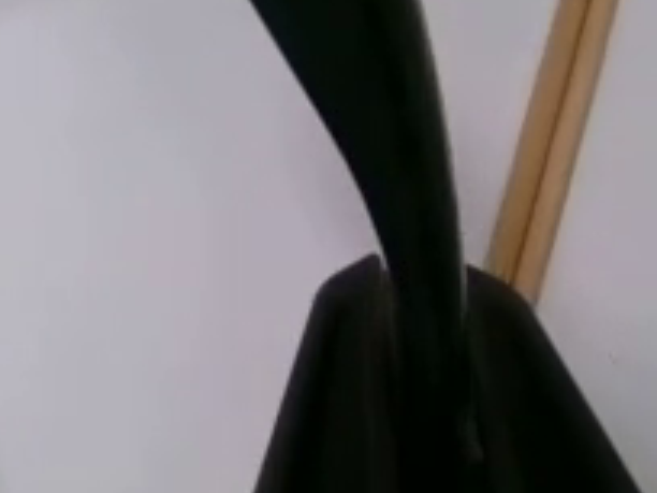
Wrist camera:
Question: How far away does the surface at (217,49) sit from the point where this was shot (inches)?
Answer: Close to 9.2 inches.

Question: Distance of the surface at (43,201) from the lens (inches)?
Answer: Roughly 9.3 inches.

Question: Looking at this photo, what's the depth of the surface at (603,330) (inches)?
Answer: Approximately 8.7 inches.

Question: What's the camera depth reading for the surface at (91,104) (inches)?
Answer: It's 9.3 inches away.

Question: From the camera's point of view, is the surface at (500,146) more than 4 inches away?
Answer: yes

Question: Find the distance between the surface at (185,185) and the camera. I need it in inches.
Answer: Maybe 9.1 inches.

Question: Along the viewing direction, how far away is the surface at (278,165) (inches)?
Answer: Roughly 9.0 inches from the viewpoint.

